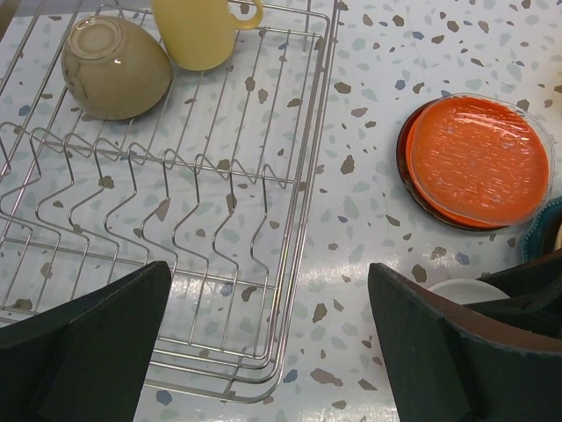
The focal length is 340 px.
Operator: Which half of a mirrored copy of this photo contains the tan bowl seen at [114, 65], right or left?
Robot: right
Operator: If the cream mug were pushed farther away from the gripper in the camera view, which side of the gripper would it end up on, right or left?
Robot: left
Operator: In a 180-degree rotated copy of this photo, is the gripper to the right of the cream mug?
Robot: no
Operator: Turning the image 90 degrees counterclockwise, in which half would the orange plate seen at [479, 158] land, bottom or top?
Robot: top
